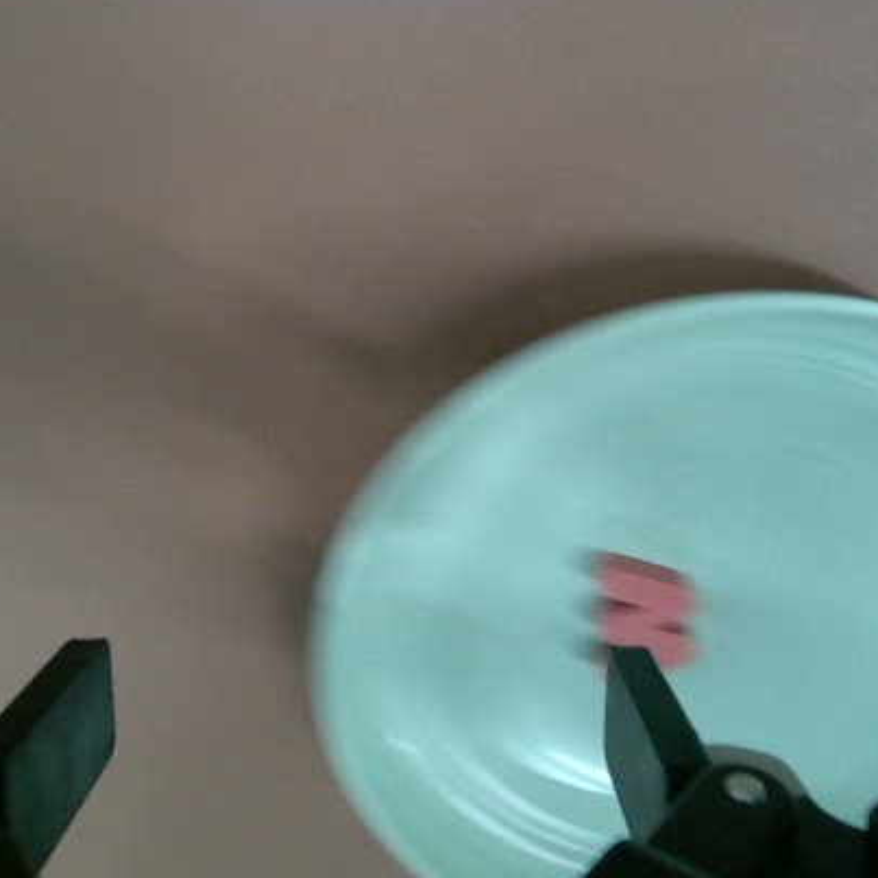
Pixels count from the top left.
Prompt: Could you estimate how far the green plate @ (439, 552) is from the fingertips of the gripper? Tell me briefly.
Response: 5.1 centimeters away.

